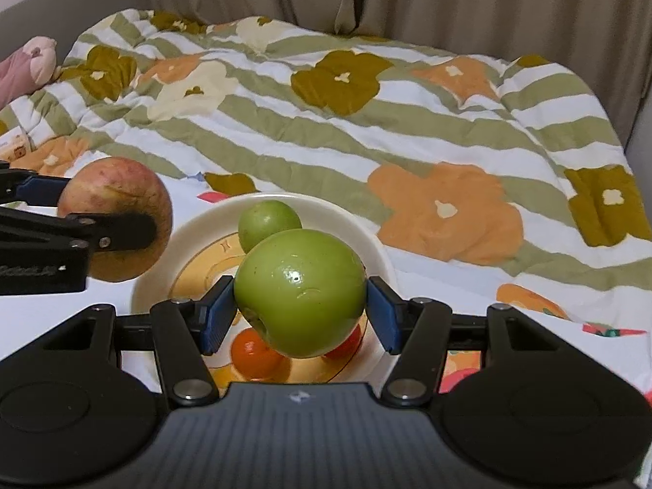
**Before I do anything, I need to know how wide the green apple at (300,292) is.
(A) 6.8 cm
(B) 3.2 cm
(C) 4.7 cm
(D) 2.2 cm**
C

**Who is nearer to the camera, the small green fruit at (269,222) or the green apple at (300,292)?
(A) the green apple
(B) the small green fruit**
A

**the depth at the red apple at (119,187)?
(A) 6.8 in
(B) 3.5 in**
A

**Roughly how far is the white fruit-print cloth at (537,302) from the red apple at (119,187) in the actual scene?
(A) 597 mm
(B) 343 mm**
B

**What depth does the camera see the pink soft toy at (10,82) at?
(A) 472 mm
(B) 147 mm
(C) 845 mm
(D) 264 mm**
C

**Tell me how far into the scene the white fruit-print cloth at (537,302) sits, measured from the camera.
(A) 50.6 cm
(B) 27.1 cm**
B

